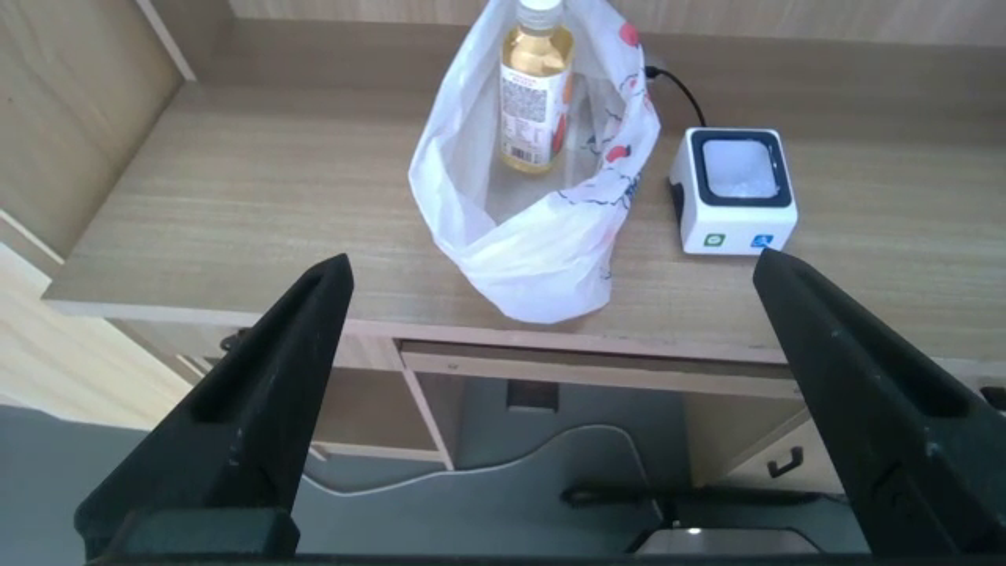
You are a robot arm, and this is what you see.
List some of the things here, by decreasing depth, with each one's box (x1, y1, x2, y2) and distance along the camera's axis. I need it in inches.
- clear juice bottle: [500, 0, 574, 175], 18.6 in
- white plastic bag: [409, 0, 660, 324], 15.8 in

